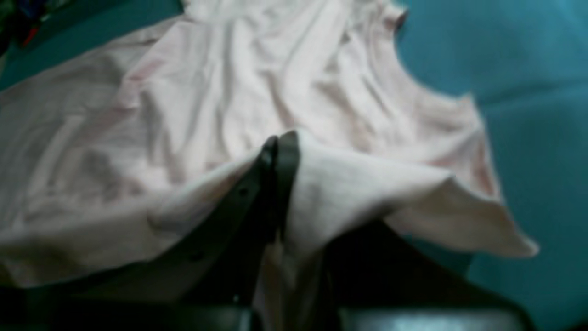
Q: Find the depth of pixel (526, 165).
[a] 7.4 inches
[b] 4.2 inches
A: [a] 7.4 inches
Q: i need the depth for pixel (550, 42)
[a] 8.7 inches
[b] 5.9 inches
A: [a] 8.7 inches
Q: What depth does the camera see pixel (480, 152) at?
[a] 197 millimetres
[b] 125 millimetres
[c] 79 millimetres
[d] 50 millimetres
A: [a] 197 millimetres
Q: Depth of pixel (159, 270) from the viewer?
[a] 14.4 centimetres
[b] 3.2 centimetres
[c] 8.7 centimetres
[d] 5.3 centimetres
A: [d] 5.3 centimetres
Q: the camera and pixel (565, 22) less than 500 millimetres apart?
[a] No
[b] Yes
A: [b] Yes
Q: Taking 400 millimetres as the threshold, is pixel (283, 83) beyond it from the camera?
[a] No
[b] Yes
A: [a] No
